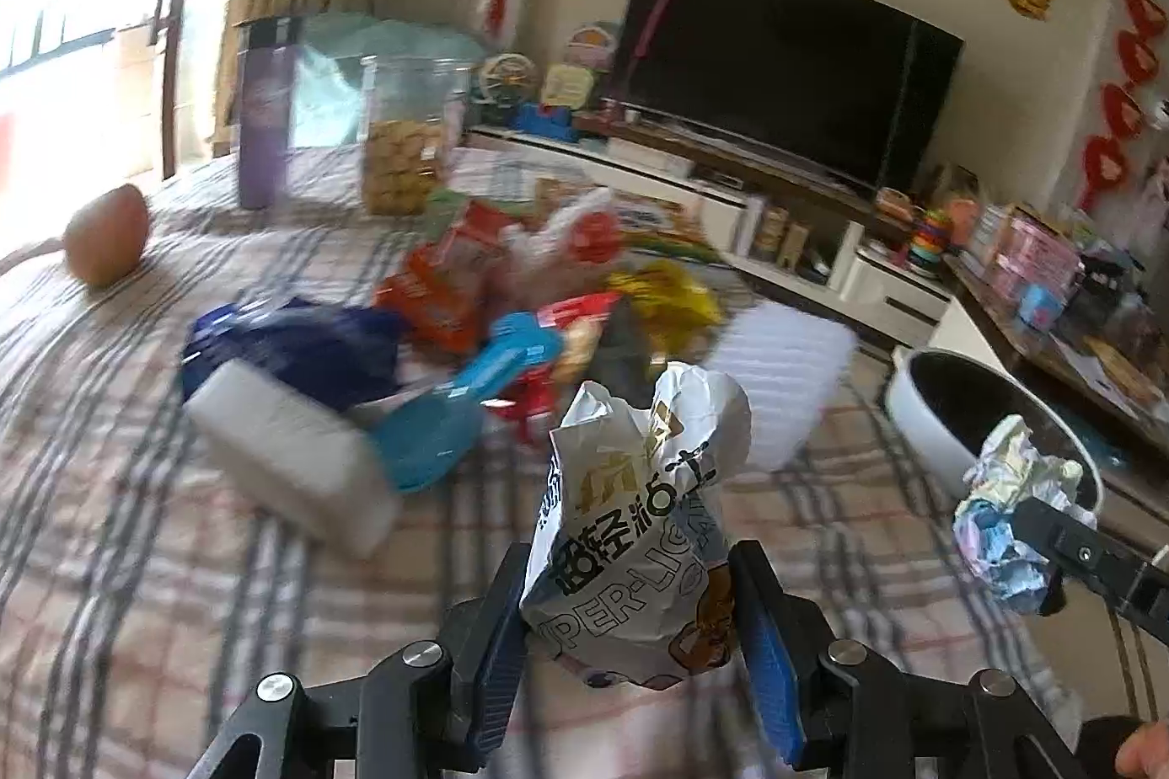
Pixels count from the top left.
Operator: For my lab report, what is the width of the white snack bag @ (641, 529)? I need it in centimeters.
Robot: Around 3.7cm.
Operator: Pick the farther one: the white snack bag @ (641, 529) or the blue bag @ (308, 350).
Robot: The blue bag.
Operator: real length of the white snack bag @ (641, 529)? I need it in centimeters.
Robot: Around 5.8cm.
Operator: Depth to the blue scoop @ (458, 401), please. I need it in centimeters.
Robot: Around 19.9cm.
